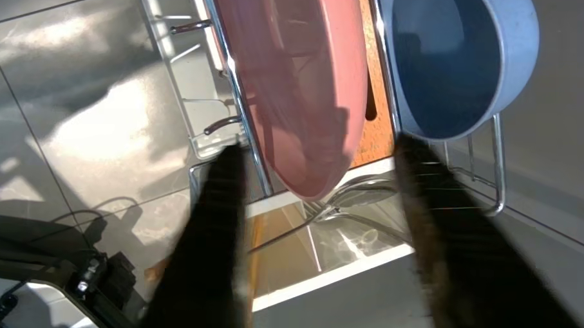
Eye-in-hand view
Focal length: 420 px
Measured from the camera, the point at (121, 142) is 786 millimetres away.
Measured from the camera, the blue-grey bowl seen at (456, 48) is 247 millimetres away.
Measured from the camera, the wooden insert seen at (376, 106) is 241 millimetres away.
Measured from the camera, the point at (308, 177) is 201 millimetres away.
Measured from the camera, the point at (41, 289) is 576 millimetres away.
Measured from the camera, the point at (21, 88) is 735 millimetres away.
